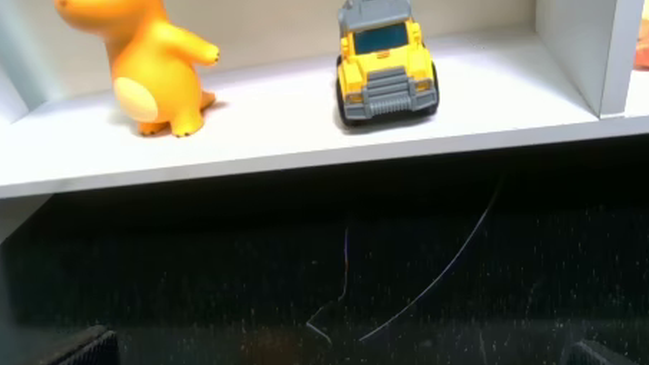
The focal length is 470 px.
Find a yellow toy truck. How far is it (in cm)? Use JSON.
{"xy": [386, 67], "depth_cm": 27.3}
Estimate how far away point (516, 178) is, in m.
0.381
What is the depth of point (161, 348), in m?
0.311
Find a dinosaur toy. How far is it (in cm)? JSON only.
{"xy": [108, 3], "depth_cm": 29.2}
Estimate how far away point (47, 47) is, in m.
0.504
